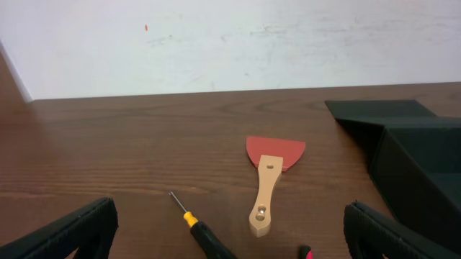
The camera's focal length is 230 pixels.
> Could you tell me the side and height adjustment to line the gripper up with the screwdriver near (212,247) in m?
left by 0.020 / down by 0.142
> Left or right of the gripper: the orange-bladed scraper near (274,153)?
right
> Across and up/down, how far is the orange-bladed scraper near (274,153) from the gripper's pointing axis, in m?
right by 0.066 / down by 0.120
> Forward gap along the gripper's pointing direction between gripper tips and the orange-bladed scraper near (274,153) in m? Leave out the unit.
0.240
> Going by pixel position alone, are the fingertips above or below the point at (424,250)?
above
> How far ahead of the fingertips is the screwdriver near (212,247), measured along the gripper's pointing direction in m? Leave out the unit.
0.091
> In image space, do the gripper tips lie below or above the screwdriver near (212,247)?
above
